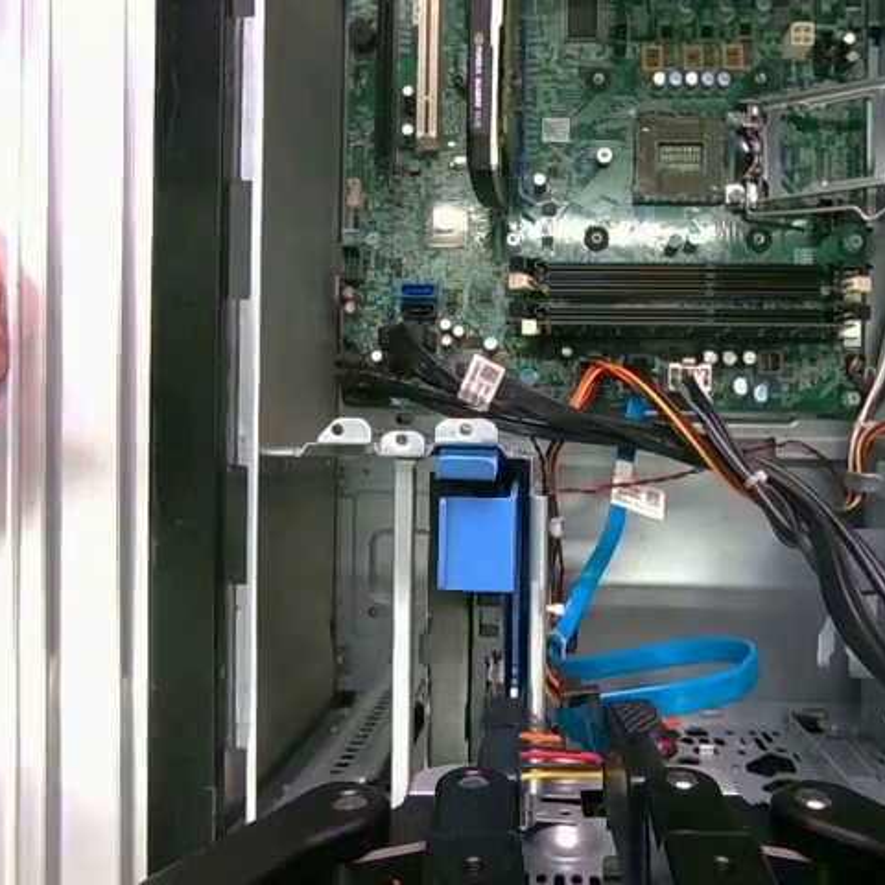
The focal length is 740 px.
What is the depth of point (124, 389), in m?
0.373
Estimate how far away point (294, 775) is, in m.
0.250
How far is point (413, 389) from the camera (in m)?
0.290
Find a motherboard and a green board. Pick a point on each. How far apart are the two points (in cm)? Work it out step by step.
Motherboard: pixel (572, 170), depth ~ 34.4 cm
Green board: pixel (585, 93), depth ~ 34.4 cm
Gap across the image ~ 3.7 cm
Depth gap = 34.4 - 34.4 = 0.0 cm
Total distance = sqrt(gap across the image**2 + depth gap**2) = sqrt(3.7**2 + 0.0**2) = 3.7 cm
